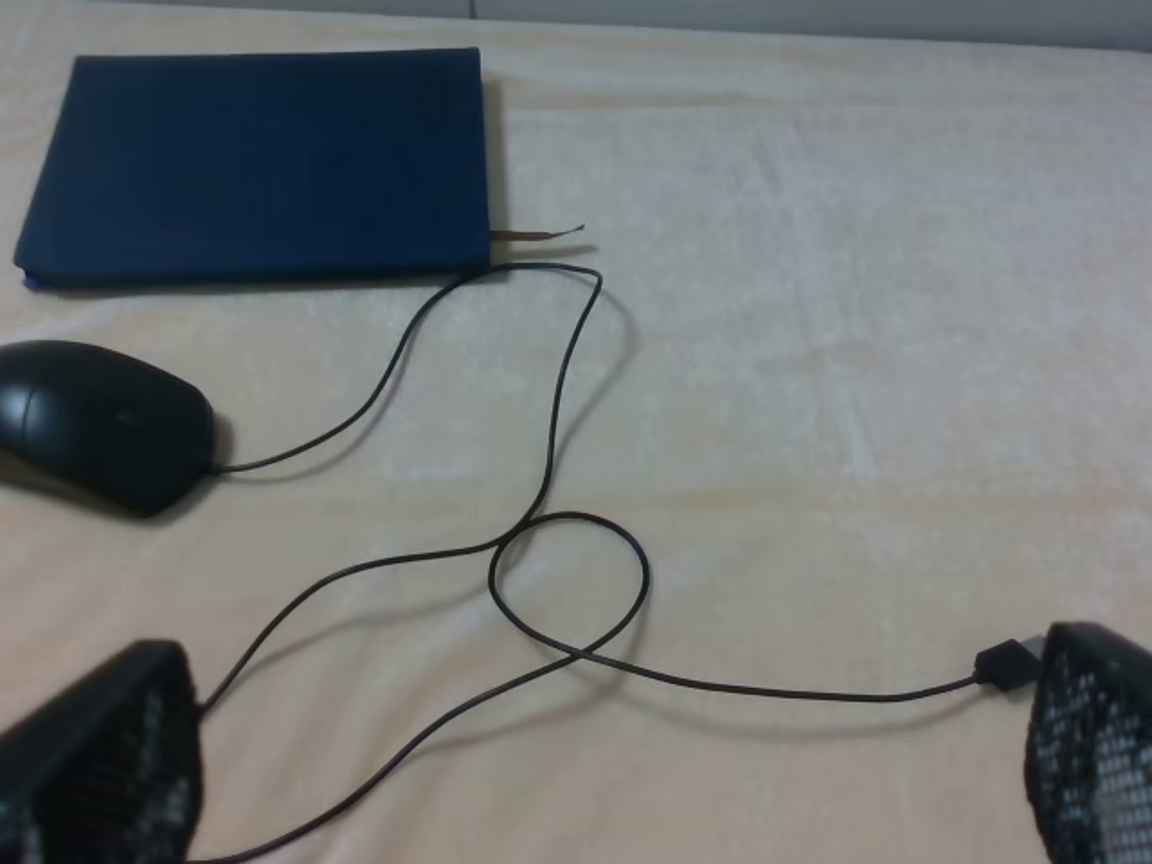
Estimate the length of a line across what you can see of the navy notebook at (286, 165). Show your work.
Actual span ~ 21.0 cm
Endpoints: (42, 174), (485, 159)
Apparent span = sqrt((485 - 42)**2 + (174 - 159)**2) = 443 px
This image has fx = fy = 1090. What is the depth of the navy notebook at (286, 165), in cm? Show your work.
Depth = focal length * actual span / apparent span = 1090 * 21.0 / 443 = 51.7 cm
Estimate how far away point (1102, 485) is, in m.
0.447
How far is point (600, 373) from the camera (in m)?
0.476
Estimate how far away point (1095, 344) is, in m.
0.496
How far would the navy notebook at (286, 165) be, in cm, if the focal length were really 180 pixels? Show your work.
Depth = focal length * actual span / apparent span = 180 * 21.0 / 443 = 8.5 cm
